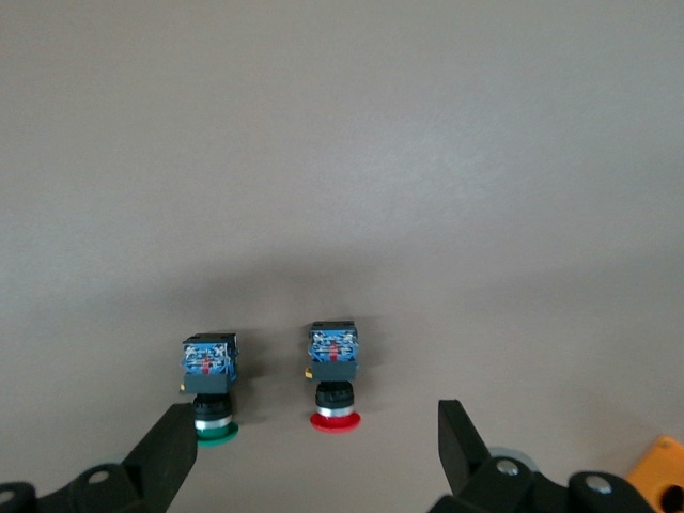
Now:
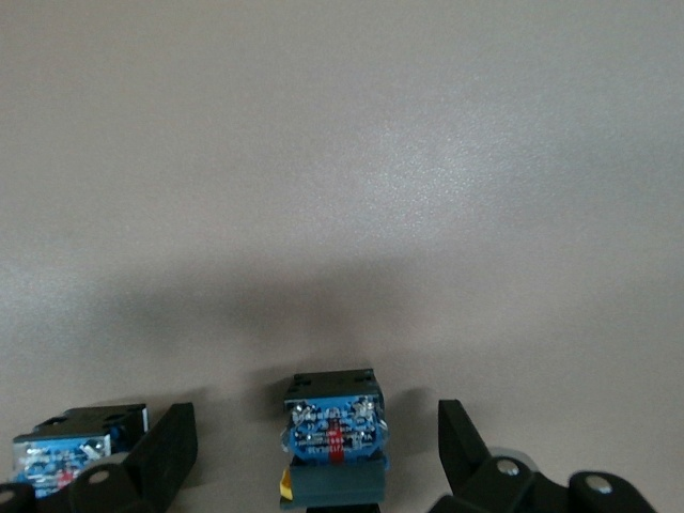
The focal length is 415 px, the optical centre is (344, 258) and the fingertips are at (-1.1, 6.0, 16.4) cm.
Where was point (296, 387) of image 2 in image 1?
[315, 326]
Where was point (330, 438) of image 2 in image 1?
[331, 349]
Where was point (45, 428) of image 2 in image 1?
[192, 339]
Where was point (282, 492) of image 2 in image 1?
[306, 375]
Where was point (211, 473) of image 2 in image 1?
[267, 370]
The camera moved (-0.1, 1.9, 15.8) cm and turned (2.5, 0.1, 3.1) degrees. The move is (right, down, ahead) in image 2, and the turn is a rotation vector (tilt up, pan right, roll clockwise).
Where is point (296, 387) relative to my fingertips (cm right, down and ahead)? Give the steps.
In image 1: (315, 326)
Lens distortion: small
Without the rotation = (315, 326) rotated by (-2.5, -0.1, -3.1) degrees = (318, 346)
Parallax in y = 346 − 387 = -41 px
Pixels from centre = 346 − 258 = 88 px
Depth = (focal length × move down − pixels from centre × move ahead) / parallax = (415 × 1.9 − 88 × 15.8) / (-41) = (788.5 − 1390.4) / (-41) = -601.9 / (-41) = 14.7 cm
Right of the camera = (x − centre x) × depth / focal length = (296 − 344) × 14.7 / 415 = -1.7 cm
Down from the camera = (y − centre y) × depth / focal length = (387 − 258) × 14.7 / 415 = 4.6 cm
From the fingertips = (right, down, depth) − fingertips = (-1.7, 4.6, 14.7) − (-1.1, 6.0, 16.4) = (-0.6, -1.4, -1.7) cm
Would the fingertips close on that exact spot? maybe
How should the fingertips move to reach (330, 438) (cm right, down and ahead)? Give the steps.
In image 1: (331, 349)
Lens distortion: small
Without the rotation = (331, 349) rotated by (-2.5, -0.1, -3.1) degrees = (336, 369)
Parallax in y = 369 − 438 = -69 px
Pixels from centre = 369 − 258 = 111 px
Depth = (focal length × move down − pixels from centre × move ahead) / parallax = (415 × 1.9 − 111 × 15.8) / (-69) = (788.5 − 1753.8) / (-69) = -965.3 / (-69) = 14.0 cm
Right of the camera = (x − centre x) × depth / focal length = (330 − 344) × 14.0 / 415 = -0.5 cm
Down from the camera = (y − centre y) × depth / focal length = (438 − 258) × 14.0 / 415 = 6.1 cm
From the fingertips = (right, down, depth) − fingertips = (-0.5, 6.1, 14.0) − (-1.1, 6.0, 16.4) = (0.6, 0.1, -2.4) cm
Would the fingertips close on that exact spot? yes
